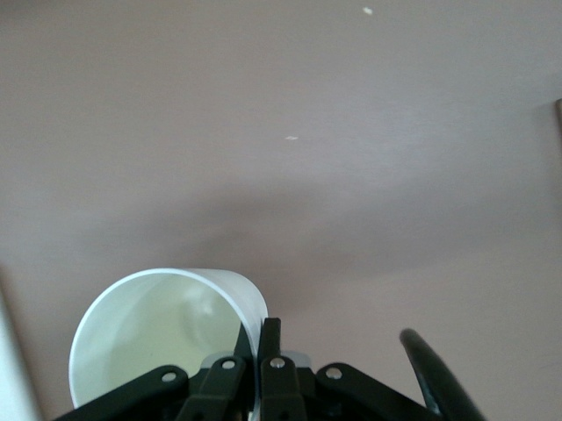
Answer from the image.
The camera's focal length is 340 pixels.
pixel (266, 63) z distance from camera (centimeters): 29.9
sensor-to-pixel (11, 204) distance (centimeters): 32.4
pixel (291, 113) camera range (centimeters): 30.1
